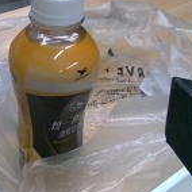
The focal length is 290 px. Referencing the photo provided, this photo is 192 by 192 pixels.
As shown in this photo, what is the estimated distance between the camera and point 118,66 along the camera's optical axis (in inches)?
13.76

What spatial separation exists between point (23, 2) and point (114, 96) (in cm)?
157.6

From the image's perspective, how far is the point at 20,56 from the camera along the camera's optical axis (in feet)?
0.545

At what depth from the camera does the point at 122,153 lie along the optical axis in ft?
0.581

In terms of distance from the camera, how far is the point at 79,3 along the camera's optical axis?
0.155m

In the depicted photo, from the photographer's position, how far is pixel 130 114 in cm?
18.7

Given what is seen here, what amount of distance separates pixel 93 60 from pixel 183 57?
18.0cm

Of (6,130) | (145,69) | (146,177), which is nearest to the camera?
(146,177)

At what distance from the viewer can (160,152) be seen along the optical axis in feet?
0.595

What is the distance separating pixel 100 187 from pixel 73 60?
0.071 m

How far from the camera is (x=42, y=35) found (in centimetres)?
16.3

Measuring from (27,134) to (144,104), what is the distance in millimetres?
82

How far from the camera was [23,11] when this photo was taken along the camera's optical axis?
1.516 feet

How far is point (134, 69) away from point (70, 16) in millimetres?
206

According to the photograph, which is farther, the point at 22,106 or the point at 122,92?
the point at 122,92

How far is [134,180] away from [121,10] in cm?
20.3

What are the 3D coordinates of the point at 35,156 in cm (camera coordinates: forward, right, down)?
(21.4, -4.5, 4.4)

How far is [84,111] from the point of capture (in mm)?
209

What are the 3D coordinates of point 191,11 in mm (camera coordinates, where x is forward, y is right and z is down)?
(535, 161, -147)

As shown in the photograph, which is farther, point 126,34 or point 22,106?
point 126,34

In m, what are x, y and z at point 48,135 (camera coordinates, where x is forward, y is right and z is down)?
(0.202, -0.034, 0.027)

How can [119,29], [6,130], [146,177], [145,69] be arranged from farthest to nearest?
[145,69], [119,29], [6,130], [146,177]
